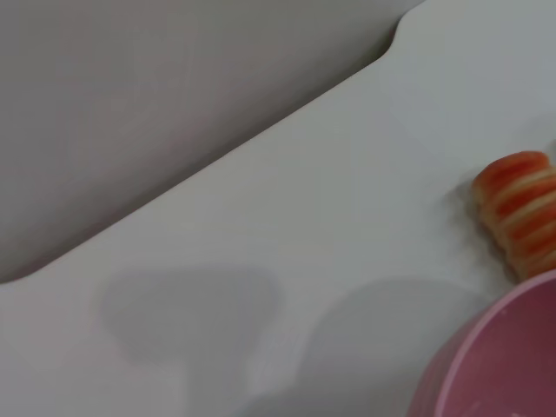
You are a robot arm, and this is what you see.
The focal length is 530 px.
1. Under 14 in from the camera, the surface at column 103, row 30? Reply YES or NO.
YES
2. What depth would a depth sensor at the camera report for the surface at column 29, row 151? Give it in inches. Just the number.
11.3
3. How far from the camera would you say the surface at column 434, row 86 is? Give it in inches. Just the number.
16.2
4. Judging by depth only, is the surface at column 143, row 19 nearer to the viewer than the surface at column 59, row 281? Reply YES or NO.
YES
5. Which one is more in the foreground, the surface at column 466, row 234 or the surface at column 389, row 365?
surface at column 389, row 365
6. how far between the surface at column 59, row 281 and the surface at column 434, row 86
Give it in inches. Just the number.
11.9
